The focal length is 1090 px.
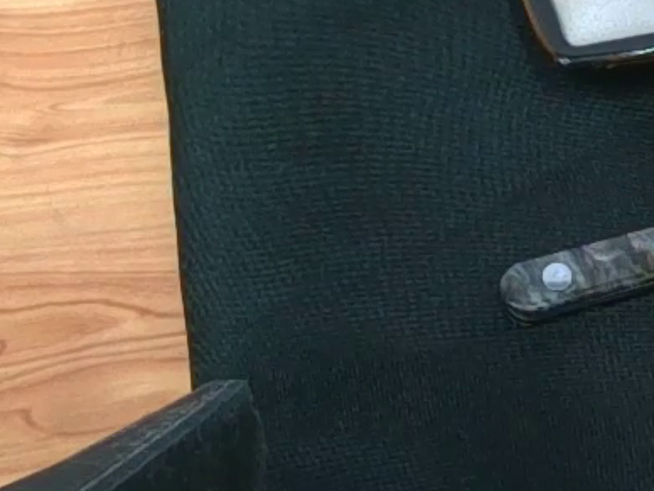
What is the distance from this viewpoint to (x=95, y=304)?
25.3 cm

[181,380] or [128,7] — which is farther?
[128,7]

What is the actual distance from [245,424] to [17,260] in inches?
4.97

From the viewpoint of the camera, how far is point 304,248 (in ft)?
0.78

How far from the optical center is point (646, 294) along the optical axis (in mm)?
215

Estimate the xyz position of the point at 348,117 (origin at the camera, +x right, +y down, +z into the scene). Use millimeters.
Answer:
(6, -29, 251)

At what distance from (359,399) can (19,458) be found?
0.07 m

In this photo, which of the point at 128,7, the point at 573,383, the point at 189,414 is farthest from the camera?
the point at 128,7

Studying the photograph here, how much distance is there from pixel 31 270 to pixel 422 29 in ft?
0.34

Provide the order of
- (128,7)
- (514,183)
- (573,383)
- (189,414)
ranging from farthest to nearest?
(128,7) > (514,183) > (573,383) > (189,414)

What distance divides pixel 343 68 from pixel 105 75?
0.06m

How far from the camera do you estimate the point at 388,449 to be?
211mm

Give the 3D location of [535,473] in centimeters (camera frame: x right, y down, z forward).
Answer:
(3.9, 4.3, 20.2)

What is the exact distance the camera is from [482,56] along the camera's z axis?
0.826 ft

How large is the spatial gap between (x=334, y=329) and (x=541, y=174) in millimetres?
56

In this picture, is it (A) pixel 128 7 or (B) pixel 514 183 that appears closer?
(B) pixel 514 183

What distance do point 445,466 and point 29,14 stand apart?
0.545ft

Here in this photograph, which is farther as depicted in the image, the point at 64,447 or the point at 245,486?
the point at 64,447

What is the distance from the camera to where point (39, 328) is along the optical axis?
9.96 inches

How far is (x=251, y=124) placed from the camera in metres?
0.26

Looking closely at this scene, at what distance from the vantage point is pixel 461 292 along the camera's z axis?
0.22 meters

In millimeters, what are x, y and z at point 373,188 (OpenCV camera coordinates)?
(11, -12, 241)

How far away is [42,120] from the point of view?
281mm
